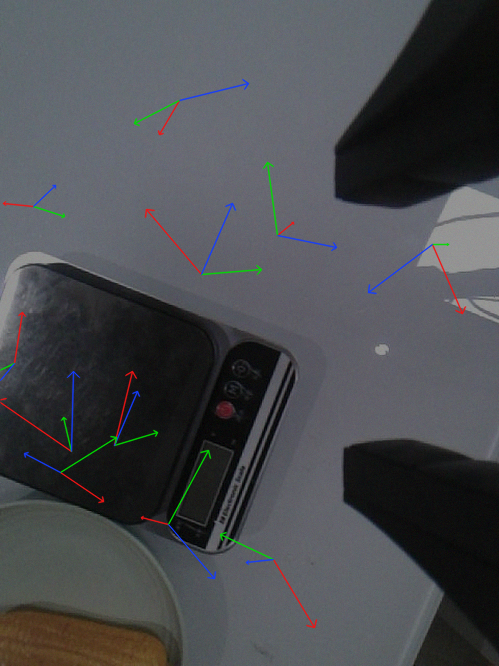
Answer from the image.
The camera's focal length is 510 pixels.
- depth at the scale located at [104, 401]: 0.325 m
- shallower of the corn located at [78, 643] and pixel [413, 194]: pixel [413, 194]
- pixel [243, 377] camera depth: 0.331 m
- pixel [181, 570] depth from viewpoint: 0.367 m
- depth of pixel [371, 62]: 0.336 m
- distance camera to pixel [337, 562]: 0.358 m
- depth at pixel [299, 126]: 0.342 m
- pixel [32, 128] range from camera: 0.356 m
